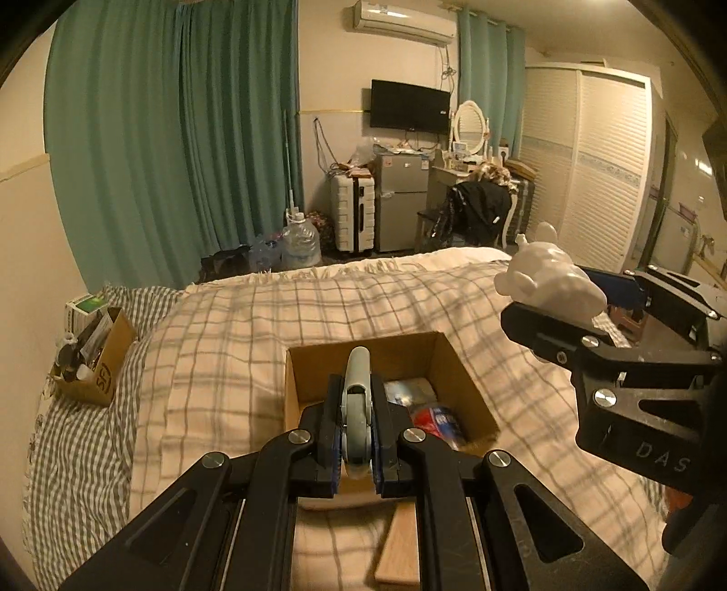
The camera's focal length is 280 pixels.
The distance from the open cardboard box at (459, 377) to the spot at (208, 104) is 2.44 meters.
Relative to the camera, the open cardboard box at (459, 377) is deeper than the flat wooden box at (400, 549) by 0.13 meters.
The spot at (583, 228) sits 1.76 meters from the camera.
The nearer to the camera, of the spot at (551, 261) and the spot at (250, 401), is the spot at (551, 261).
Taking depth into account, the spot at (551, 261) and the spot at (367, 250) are 2.14 meters apart.
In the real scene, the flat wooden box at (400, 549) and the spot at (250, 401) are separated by 0.27 meters, point to point.
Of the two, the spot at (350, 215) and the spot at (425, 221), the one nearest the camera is the spot at (425, 221).
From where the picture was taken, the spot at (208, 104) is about 1.53 meters away.
